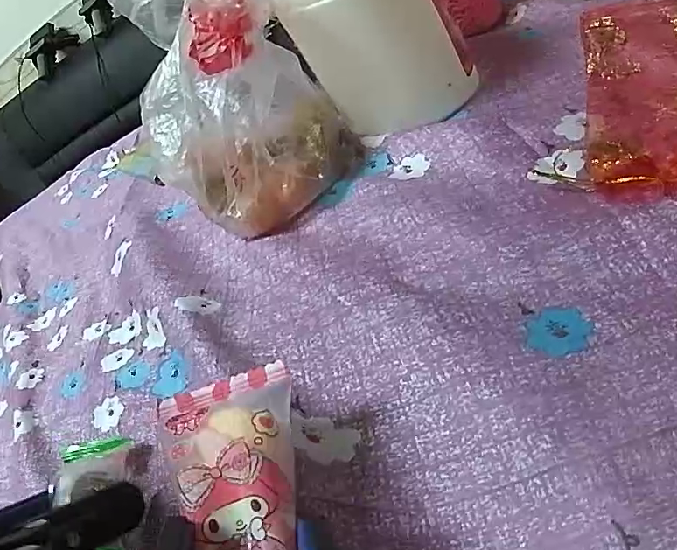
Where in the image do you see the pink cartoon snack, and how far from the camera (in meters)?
(247, 535), 0.111 meters

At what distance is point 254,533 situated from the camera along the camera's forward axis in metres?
0.11

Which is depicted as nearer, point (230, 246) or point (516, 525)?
point (516, 525)

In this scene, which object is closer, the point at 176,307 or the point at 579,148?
the point at 579,148

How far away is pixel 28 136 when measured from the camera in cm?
136.4

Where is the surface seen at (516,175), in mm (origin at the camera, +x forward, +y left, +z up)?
(224, -78, 46)

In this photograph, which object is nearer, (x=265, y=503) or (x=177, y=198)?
(x=265, y=503)

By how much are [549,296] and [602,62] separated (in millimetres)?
161

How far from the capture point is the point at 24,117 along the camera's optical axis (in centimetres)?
135.2

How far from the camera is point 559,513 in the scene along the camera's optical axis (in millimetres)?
120

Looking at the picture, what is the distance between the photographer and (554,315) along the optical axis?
16.5cm

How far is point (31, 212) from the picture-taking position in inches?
22.68

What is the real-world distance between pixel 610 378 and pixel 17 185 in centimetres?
167.6

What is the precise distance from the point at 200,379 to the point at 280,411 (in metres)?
0.08

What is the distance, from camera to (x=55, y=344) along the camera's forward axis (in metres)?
0.31

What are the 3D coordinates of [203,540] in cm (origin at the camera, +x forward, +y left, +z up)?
(11.1, 3.1, -6.1)

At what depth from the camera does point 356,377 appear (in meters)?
0.18

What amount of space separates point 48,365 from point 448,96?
28.0 cm
